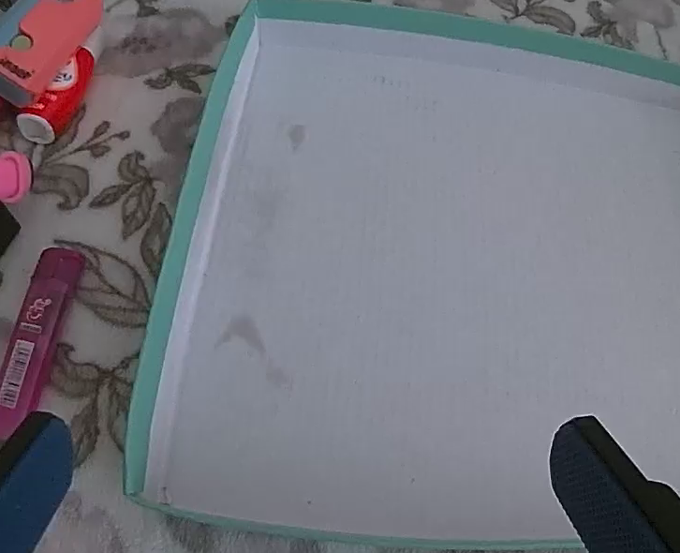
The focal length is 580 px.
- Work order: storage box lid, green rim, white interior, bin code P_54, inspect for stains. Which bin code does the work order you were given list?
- P_54
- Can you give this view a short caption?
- Shallow green-rimmed box on floral fabric
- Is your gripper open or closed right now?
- Open
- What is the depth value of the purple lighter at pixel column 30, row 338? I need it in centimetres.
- 19.4cm.
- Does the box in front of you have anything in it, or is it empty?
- It looks empty
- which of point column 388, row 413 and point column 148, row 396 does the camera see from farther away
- Point column 388, row 413.
